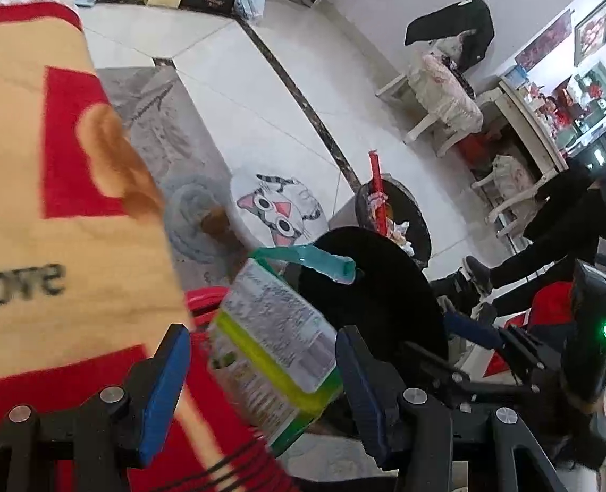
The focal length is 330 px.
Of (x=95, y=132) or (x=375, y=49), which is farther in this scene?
(x=375, y=49)

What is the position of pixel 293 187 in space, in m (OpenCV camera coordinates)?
(-0.021, -0.141, 0.786)

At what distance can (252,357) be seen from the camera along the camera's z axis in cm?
22.4

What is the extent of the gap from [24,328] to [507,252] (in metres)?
2.733

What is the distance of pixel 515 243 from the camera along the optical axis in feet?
7.844

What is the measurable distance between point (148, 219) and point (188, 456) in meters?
0.139

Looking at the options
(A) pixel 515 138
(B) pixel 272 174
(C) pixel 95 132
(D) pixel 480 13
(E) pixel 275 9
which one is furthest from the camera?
(A) pixel 515 138

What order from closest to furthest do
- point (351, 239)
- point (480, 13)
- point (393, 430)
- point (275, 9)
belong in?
point (393, 430) → point (351, 239) → point (480, 13) → point (275, 9)

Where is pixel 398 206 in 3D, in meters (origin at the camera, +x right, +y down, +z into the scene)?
(0.262, -0.106, 0.867)

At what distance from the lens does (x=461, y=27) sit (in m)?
1.496

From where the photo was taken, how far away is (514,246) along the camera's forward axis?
93.91 inches

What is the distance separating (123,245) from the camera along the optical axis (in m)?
0.164

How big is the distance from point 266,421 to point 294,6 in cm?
301.6

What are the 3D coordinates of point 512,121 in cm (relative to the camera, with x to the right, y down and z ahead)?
(152.8, -88.6, 188.2)

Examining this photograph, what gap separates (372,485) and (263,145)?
101.6 centimetres

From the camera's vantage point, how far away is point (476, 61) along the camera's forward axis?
5.821ft

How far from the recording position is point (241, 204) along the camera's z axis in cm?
66.1

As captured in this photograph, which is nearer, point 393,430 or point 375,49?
point 393,430

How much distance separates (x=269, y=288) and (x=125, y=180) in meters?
0.127

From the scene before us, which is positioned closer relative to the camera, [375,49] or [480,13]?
[480,13]

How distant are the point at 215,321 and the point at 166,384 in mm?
170

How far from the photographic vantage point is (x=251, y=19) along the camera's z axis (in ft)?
5.105

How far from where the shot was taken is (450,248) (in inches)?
61.87
